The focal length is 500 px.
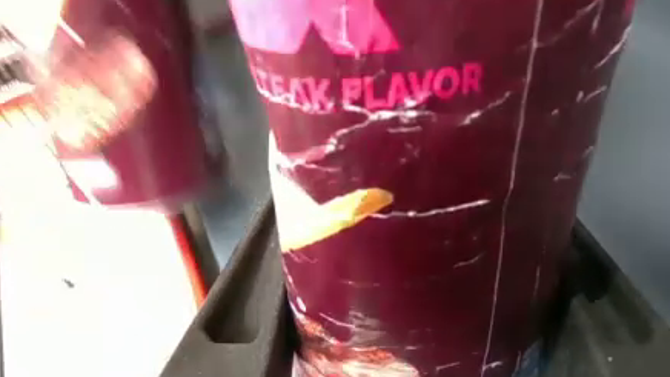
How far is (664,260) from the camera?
201 millimetres

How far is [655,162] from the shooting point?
243mm

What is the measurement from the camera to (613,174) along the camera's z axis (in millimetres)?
240

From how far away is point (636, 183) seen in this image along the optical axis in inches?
9.22

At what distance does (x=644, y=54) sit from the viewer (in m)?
0.32

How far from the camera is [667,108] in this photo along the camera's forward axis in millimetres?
274

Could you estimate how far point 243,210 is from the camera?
0.803 ft

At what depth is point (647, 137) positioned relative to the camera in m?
0.26
